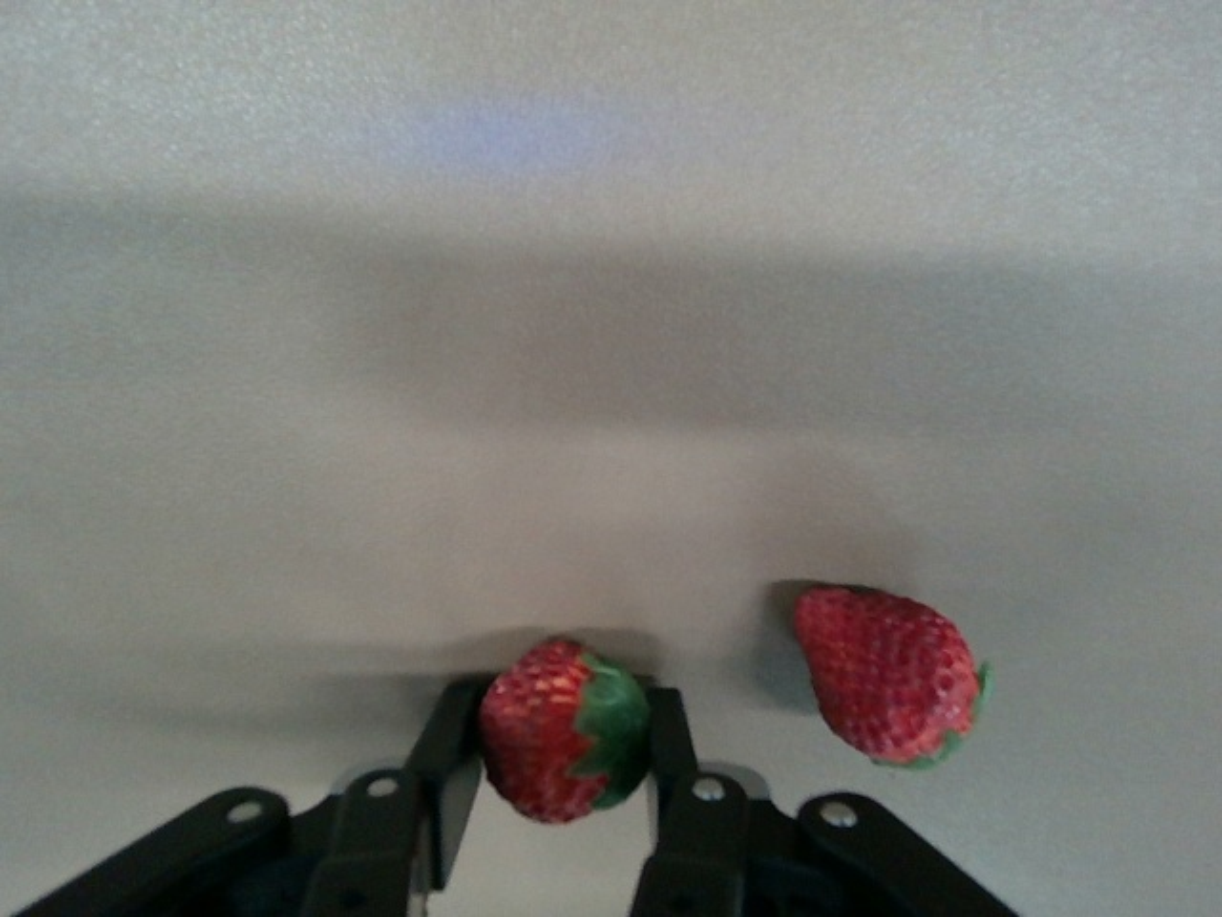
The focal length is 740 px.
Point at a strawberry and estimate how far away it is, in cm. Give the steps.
Location: (902, 692)
Opposite edges: (837, 733), (924, 605)
Apparent span = √((924 − 837)² + (733 − 605)²) = 155 px
Real span ≈ 3.0 cm
Distance from the camera = focal length × real span / apparent span = 740 × 3.0 / 155 = 14.3 cm
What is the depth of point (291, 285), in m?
0.125
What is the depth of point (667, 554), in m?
0.147
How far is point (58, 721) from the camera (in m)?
0.151
